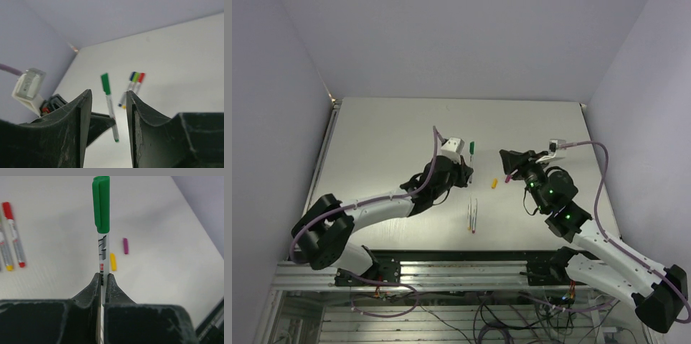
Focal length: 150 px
the held pen @ (111,110) z-depth: 294 millimeters
end effector lateral offset to the held pen @ (111,110): Left 4 millimeters
